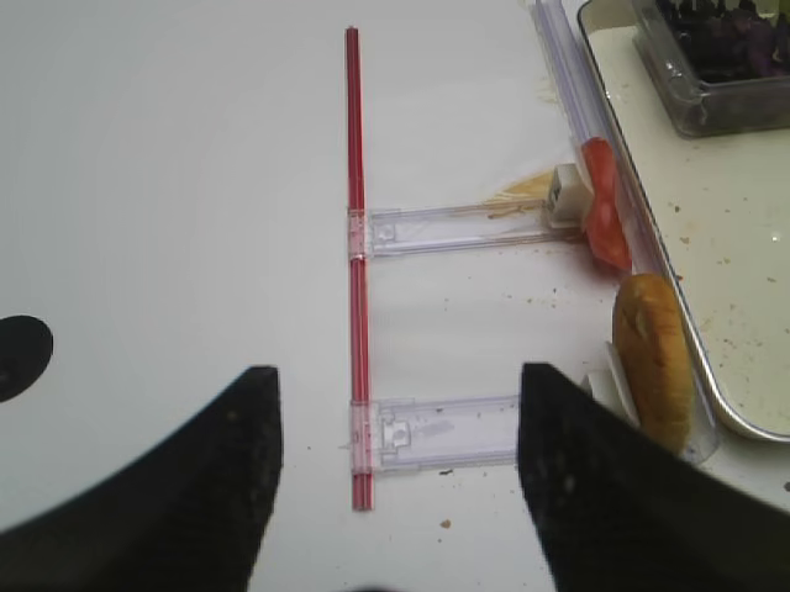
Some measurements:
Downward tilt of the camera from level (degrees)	59
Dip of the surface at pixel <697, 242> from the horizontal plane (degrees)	1
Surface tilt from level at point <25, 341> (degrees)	0
